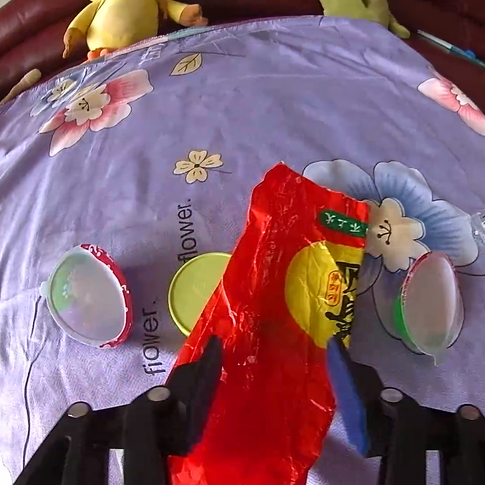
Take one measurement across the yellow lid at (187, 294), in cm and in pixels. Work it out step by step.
Real span ≈ 4.8 cm
Endpoints: (172, 321), (211, 252)
Span in pixels = √((211 − 172)² + (321 − 252)²) = 79 px
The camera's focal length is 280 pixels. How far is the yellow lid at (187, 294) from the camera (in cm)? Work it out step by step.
Depth = focal length × real span ÷ span in pixels = 280 × 4.8 ÷ 79 = 17.0 cm
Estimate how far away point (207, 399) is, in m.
0.084
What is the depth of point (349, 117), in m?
0.248
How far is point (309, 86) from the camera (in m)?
0.273
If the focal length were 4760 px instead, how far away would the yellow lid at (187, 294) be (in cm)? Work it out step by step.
Depth = focal length × real span ÷ span in pixels = 4760 × 4.8 ÷ 79 = 289.2 cm
